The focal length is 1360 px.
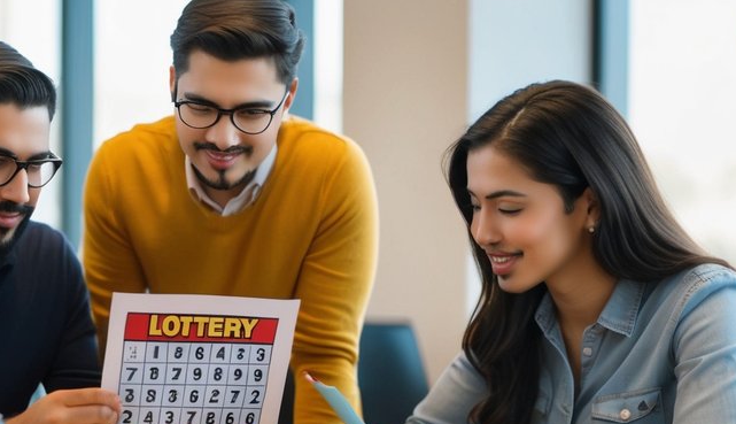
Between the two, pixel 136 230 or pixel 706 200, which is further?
pixel 706 200

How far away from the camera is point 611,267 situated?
7.42 feet

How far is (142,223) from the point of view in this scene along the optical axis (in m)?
2.70

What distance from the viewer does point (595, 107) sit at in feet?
7.49

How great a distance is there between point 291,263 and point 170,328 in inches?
27.5

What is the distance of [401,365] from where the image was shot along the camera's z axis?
3.80 meters

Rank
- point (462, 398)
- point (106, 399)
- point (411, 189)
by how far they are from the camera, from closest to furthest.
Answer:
point (106, 399)
point (462, 398)
point (411, 189)

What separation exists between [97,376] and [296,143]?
2.14 ft

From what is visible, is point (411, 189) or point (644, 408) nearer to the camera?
point (644, 408)

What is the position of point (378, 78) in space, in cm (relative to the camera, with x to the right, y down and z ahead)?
(3, -44, 452)

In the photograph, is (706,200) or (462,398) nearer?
(462,398)

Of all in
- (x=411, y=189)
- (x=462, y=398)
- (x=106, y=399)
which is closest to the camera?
(x=106, y=399)

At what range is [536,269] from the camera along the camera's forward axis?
225 cm

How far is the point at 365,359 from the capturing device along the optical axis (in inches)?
147

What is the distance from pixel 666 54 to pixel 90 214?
2553 mm

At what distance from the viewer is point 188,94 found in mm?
2518

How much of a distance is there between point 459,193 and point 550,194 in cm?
26

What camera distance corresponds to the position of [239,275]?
2744 millimetres

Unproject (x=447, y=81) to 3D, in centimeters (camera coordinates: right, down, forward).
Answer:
(25, -41, 437)

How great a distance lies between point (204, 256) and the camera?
273 cm

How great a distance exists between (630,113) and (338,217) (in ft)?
7.50

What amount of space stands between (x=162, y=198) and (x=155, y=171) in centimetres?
6

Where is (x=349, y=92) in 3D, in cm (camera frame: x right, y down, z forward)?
(-6, -40, 460)
